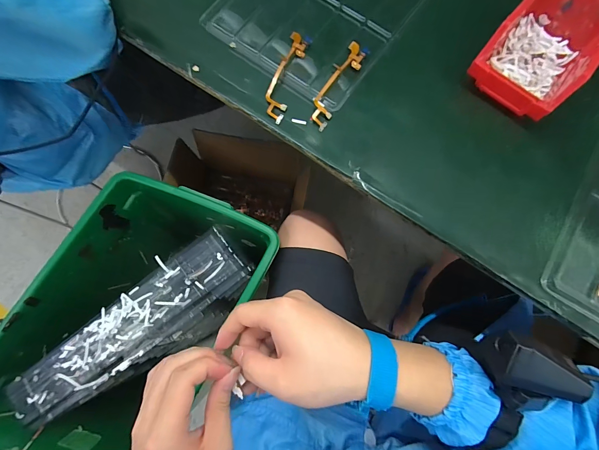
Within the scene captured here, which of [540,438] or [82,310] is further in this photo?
[82,310]

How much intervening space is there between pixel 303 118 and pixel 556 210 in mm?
324

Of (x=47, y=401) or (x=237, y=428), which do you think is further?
(x=47, y=401)

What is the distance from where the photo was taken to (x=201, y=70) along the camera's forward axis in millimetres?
404

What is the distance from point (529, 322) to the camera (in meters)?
0.52

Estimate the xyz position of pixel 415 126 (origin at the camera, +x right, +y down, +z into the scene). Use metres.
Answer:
(0.150, -0.126, 0.393)

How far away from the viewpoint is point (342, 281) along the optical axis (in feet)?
1.69

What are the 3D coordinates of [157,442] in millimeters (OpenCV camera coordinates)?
(-93, 143, 201)

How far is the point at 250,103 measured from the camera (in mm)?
389

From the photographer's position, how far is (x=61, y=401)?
0.48 meters

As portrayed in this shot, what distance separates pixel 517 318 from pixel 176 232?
708mm

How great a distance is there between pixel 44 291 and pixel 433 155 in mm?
613

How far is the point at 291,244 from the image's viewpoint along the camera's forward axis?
0.50 metres

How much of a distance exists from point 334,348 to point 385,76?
13.86 inches

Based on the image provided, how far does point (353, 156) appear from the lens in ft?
1.23

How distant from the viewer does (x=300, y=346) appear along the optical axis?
0.694ft

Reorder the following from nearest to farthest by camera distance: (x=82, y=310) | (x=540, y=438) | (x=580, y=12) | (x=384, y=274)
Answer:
(x=540, y=438) < (x=580, y=12) < (x=82, y=310) < (x=384, y=274)

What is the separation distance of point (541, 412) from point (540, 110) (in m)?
0.32

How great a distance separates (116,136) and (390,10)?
661mm

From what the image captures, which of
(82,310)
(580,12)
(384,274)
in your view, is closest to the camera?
(580,12)

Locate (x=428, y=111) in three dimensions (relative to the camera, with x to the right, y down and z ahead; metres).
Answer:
(0.167, -0.147, 0.396)

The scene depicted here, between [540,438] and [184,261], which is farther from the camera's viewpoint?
[184,261]

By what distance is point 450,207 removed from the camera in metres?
0.37
